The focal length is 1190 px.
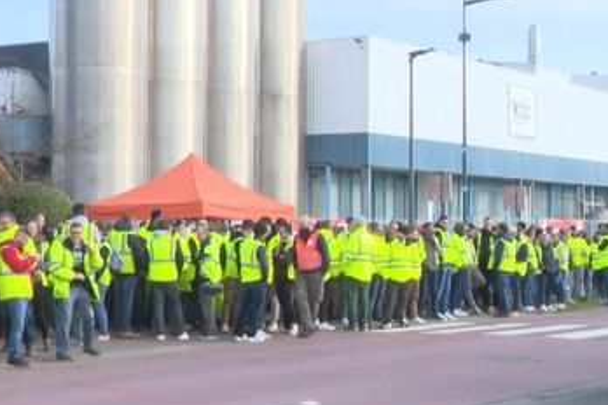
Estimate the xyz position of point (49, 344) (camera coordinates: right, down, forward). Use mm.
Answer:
(-3724, 2092, 17240)

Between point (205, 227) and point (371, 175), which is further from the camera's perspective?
point (371, 175)

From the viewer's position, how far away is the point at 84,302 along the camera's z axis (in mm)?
15878

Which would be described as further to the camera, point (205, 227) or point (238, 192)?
point (238, 192)

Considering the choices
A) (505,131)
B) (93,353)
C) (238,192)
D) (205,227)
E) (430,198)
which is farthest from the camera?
(505,131)

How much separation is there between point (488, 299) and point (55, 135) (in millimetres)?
18697

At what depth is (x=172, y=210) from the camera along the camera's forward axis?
22.6 m

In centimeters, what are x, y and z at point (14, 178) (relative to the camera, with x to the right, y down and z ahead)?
(-752, -61, 3043)

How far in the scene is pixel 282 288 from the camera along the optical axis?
19.7 m

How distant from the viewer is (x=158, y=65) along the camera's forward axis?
40.8 meters

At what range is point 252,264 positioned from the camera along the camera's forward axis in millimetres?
18172

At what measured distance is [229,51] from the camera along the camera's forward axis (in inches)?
1701

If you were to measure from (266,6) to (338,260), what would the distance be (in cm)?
2679

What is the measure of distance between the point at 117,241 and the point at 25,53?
2682 centimetres

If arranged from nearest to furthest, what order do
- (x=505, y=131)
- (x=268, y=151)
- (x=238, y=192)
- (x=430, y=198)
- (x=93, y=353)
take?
(x=93, y=353)
(x=238, y=192)
(x=430, y=198)
(x=268, y=151)
(x=505, y=131)

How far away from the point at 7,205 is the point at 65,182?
49.1ft

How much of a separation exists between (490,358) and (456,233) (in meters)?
7.94

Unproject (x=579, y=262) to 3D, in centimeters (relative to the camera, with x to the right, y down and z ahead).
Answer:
(632, 138, 2791)

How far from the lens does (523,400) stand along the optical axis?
41.4 feet

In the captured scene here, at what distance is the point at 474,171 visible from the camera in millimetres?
52896

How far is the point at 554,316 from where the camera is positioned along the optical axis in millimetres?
24478

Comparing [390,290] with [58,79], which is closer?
[390,290]

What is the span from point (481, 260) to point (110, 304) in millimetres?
8743
